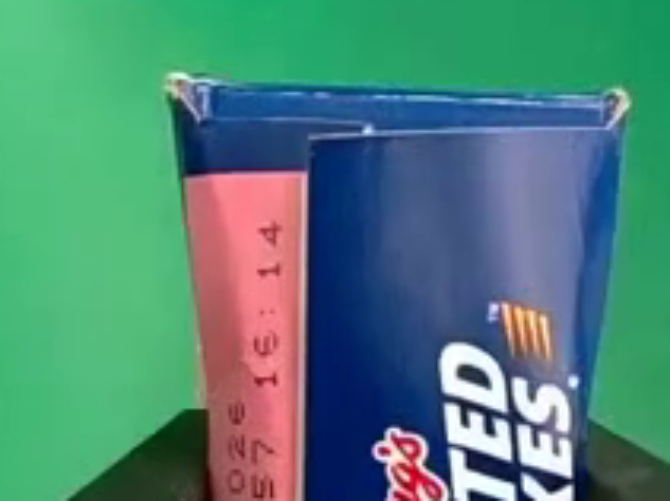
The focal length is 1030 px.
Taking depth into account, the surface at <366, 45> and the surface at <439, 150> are 28.3 cm apart.
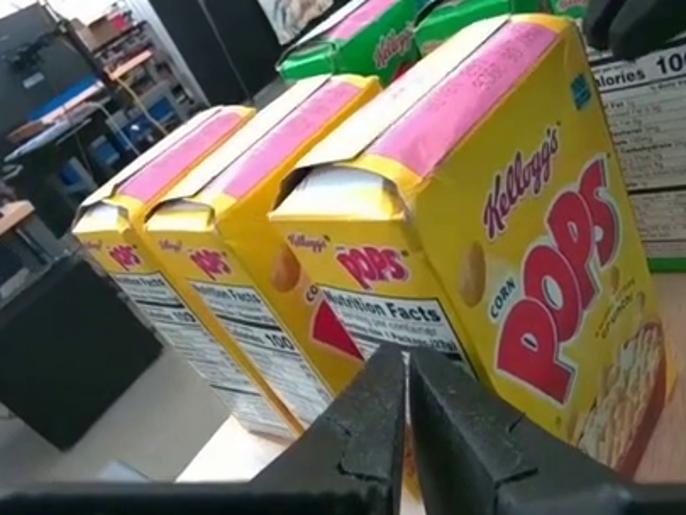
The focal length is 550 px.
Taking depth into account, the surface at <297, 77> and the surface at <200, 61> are 514.9 cm apart.
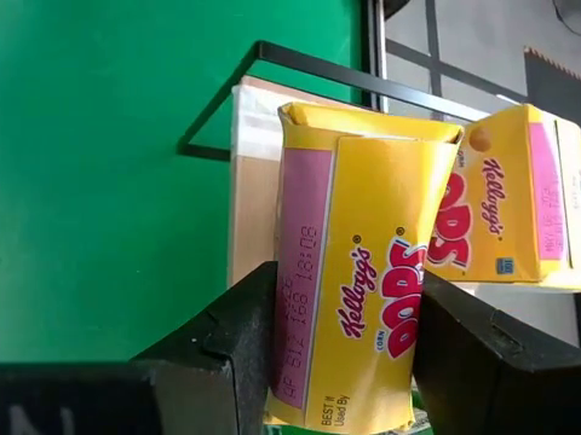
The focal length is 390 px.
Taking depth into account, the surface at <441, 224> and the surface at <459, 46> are 204.6 cm apart.
